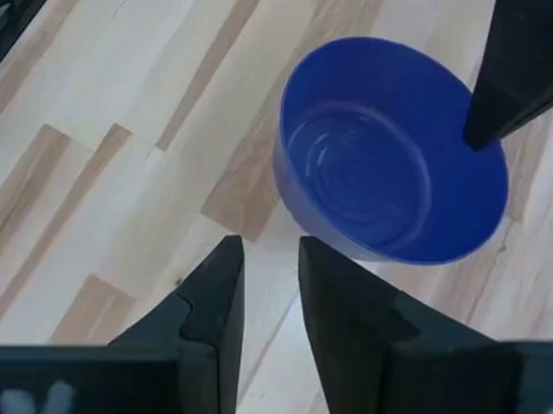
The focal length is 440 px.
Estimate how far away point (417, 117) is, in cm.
23.9
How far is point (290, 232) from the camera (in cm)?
31.9
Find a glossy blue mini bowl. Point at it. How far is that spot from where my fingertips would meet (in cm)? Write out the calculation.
Where the fingertips would meet: at (272, 250), depth ≈ 10.9 cm
Glossy blue mini bowl: at (394, 193), depth ≈ 23.4 cm
Ahead = object depth - fingertip depth = 23.4 - 10.9 = 12.5 cm
Right of the fingertips ≈ 7.7 cm
Down from the fingertips ≈ -0.9 cm
Distance = sqrt(ahead^2 + right^2 + down^2) = sqrt(12.5^2 + 7.7^2 + (-0.9)^2) = 14.7 cm
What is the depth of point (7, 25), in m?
0.33
